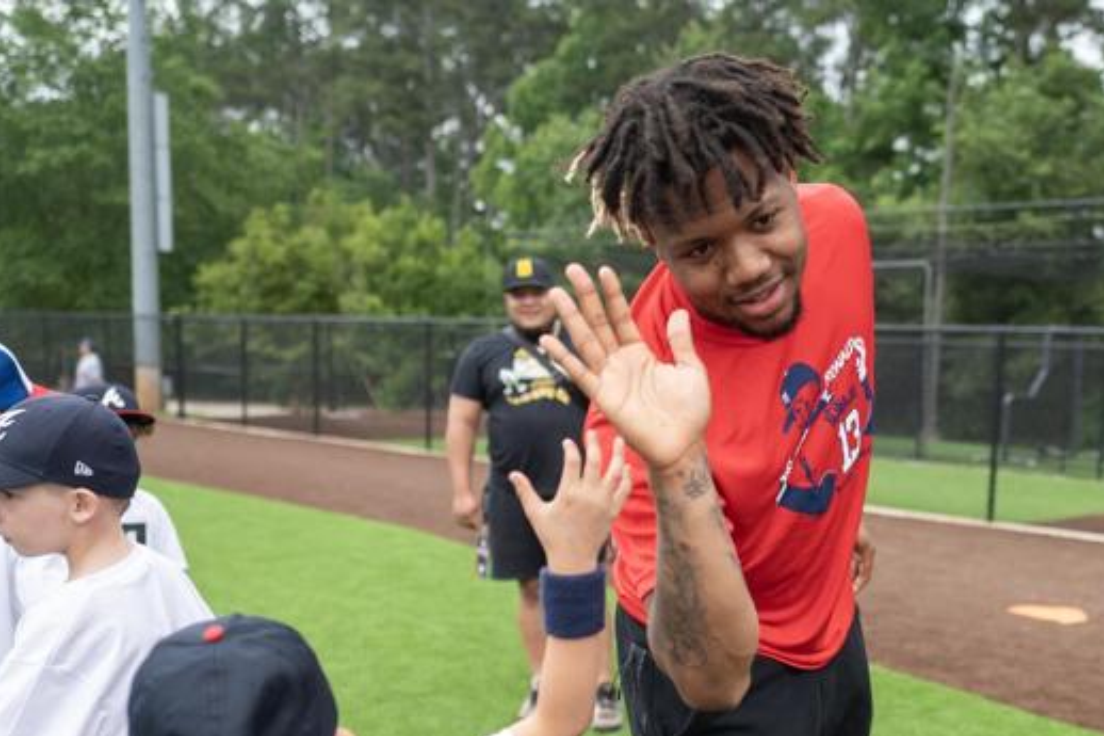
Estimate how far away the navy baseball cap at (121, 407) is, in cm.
408.6
